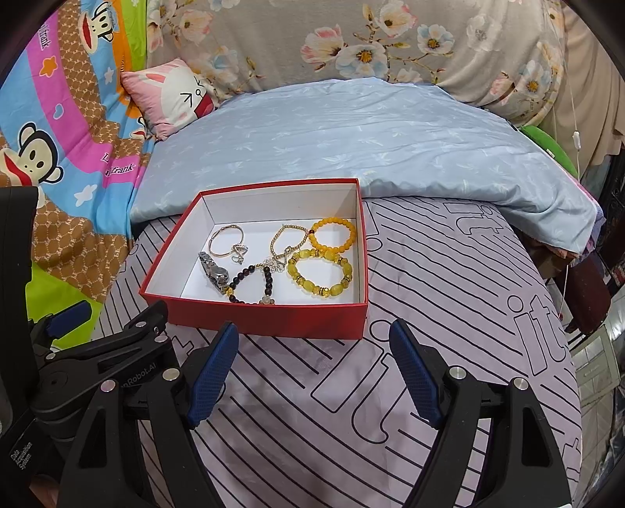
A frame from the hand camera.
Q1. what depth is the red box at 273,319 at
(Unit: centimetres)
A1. about 19.9 centimetres

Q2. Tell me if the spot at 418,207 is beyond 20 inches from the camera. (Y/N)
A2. N

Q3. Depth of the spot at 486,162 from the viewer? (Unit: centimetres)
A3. about 38.7 centimetres

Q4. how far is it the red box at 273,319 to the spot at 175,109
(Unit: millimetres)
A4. about 896 millimetres

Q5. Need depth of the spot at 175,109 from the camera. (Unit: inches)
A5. about 25.7 inches

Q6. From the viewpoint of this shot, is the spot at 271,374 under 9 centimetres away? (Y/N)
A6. N

